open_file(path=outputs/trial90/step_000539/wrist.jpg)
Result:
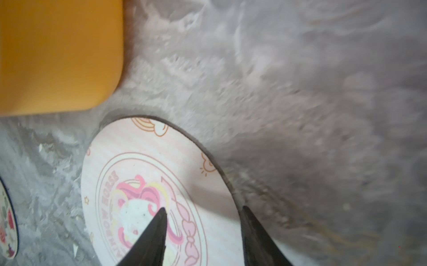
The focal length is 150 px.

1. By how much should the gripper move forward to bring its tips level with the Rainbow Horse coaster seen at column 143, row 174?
~1.4 in.
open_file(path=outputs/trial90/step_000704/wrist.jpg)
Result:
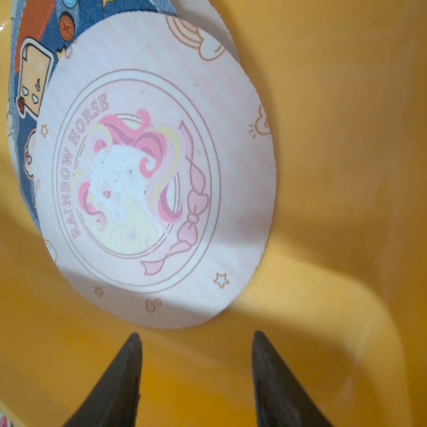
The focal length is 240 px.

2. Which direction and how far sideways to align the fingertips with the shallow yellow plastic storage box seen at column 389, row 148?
3.1 in to the right.
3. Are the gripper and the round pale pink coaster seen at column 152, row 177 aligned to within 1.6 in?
No.
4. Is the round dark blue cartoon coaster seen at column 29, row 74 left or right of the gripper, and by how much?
4.8 in to the left.
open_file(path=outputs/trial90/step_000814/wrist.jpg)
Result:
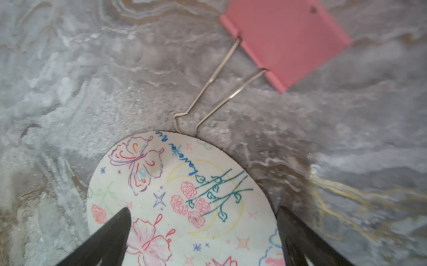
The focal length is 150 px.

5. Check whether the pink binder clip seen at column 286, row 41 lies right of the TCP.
Yes.
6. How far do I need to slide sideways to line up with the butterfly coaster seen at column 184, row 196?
0.7 in to the left.
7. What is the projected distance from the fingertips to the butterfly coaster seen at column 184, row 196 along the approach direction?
~0.7 in.
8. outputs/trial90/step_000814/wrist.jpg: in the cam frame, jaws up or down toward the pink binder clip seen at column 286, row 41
Up.
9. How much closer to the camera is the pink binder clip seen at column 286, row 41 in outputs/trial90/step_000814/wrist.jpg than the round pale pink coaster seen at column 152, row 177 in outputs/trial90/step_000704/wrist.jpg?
2.5 in.
